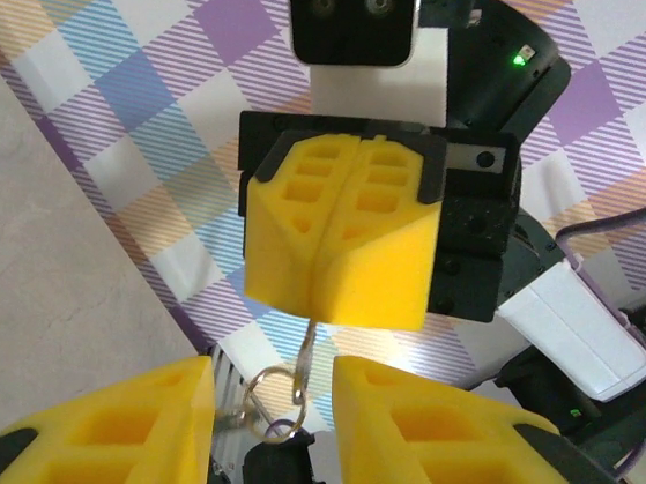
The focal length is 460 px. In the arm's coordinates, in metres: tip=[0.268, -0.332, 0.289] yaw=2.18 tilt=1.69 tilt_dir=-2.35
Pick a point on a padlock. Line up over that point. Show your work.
Padlock: pixel (276, 464)
Spot straight below the gripper: below the image
Offset right in the image ~ 0.225 m
Offset up in the image ~ 0.263 m
Image right, in the arm's axes = (cos(yaw), sin(yaw)) = (cos(2.18), sin(2.18)) = (-0.572, 0.820)
Image up, in the arm's axes = (-sin(yaw), cos(yaw)) = (-0.820, -0.572)
Move = offset right * image right + offset up * image up = 0.225 * (-0.572, 0.820) + 0.263 * (-0.820, -0.572) = (-0.344, 0.034) m
Target = tip + move = (0.268, -0.332) + (-0.344, 0.034) = (-0.076, -0.298) m
Length of the move = sqrt((-0.344)**2 + 0.034**2) = 0.346 m
Lined up before the move (within 0.02 m)? 0.346 >= 0.02, so no
